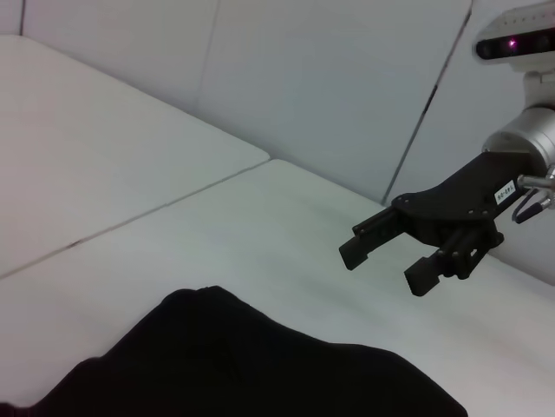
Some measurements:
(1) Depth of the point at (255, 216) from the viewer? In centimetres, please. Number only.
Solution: 66.3
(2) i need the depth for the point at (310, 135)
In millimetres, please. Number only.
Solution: 867
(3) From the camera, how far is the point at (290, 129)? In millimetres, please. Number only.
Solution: 876
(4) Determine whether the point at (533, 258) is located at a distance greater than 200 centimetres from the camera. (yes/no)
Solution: No.
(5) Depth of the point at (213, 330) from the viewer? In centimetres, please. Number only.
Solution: 42.7
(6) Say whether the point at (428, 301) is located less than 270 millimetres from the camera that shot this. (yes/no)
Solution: No.
